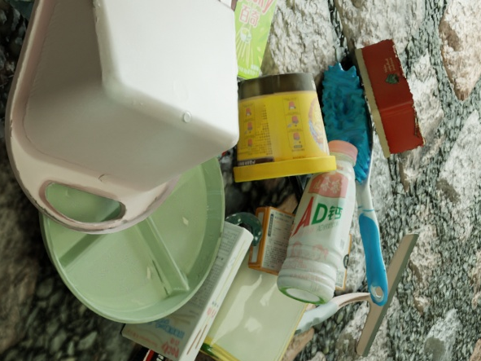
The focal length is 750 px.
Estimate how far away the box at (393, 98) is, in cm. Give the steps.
Edges: (375, 43), (405, 151)
Actual span across the line of sight ≈ 15.5 cm
Apparent span = √((405 − 375)² + (151 − 43)²) = 112 px
Depth = focal length × actual span ÷ apparent span = 750 × 15.5 ÷ 112 = 103.8 cm
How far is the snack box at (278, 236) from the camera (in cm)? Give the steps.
Edges: (248, 254), (346, 275)
Actual span across the line of sight ≈ 12.5 cm
Apparent span = √((346 − 248)² + (275 − 254)²) = 100 px
Depth = focal length × actual span ÷ apparent span = 750 × 12.5 ÷ 100 = 93.8 cm
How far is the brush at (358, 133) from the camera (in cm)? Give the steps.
Edges: (337, 63), (378, 305)
Actual span across the line of sight ≈ 32.7 cm
Apparent span = √((378 − 337)² + (305 − 63)²) = 245 px
Depth = focal length × actual span ÷ apparent span = 750 × 32.7 ÷ 245 = 100.1 cm
